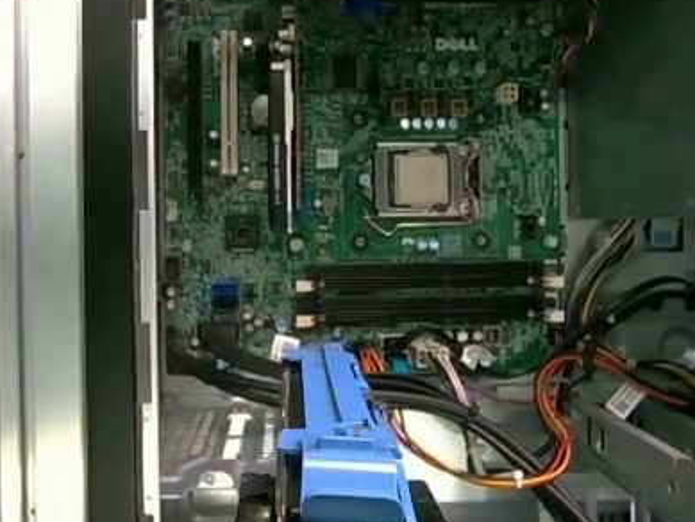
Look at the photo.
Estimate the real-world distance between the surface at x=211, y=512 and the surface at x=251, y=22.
About 11.9 inches.
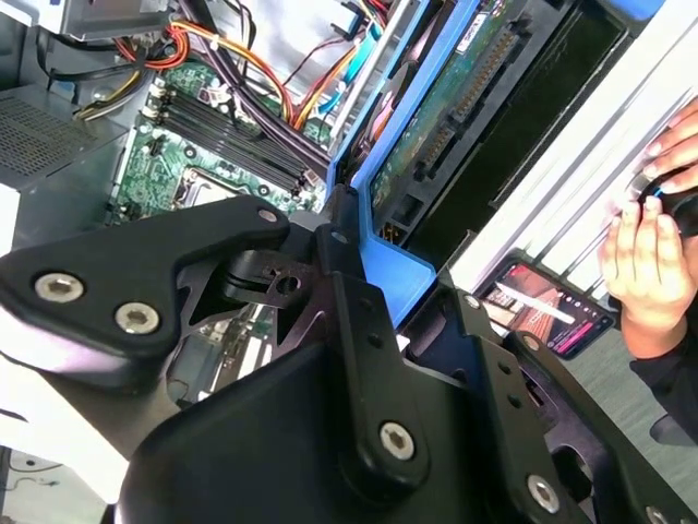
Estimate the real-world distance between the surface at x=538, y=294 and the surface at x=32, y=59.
About 21.0 inches.
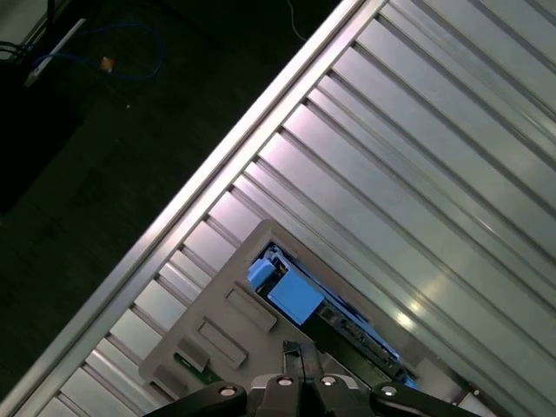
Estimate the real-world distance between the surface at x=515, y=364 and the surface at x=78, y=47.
About 54.5 inches.
